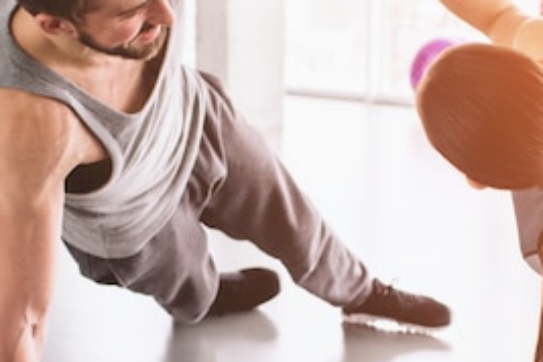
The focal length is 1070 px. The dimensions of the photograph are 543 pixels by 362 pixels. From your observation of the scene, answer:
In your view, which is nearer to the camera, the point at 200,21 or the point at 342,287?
the point at 342,287

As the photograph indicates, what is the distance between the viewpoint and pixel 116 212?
201 centimetres

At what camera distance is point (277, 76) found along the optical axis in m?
5.89

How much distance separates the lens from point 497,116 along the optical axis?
4.14 ft

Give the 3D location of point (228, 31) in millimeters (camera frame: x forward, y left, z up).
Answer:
(5661, 216, 772)

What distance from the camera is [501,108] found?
126 cm

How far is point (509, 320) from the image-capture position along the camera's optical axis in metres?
2.74

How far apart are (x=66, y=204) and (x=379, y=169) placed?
3.33 metres

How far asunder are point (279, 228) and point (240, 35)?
3385 millimetres

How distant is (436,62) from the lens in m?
1.30

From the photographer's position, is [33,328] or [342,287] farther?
[342,287]

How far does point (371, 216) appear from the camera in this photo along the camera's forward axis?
13.3 ft

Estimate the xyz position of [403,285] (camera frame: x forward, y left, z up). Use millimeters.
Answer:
(3050, -381, -302)

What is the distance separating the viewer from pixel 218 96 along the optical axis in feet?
7.80

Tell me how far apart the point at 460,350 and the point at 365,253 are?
3.16 ft

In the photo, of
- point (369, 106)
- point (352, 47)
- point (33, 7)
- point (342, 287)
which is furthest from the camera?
point (352, 47)

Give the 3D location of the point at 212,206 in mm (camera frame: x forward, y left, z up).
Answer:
(2395, 130, -57)

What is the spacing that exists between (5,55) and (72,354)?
1082 mm

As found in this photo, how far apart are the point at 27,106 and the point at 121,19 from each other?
0.72ft

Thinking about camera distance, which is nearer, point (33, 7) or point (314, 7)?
point (33, 7)

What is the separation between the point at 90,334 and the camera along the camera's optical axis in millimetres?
2701

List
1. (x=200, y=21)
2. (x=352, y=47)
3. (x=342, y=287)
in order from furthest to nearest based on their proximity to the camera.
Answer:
1. (x=352, y=47)
2. (x=200, y=21)
3. (x=342, y=287)

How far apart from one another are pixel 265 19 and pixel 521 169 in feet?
14.9
